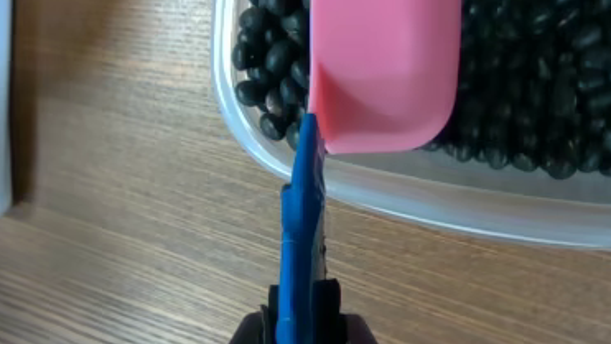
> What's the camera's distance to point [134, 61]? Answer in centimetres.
27.1 centimetres.
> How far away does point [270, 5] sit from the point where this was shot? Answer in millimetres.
157 millimetres.
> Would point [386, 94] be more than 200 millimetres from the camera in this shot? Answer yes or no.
No.
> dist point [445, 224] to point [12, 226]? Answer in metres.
0.275 metres.
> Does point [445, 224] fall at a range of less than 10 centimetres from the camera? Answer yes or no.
No.
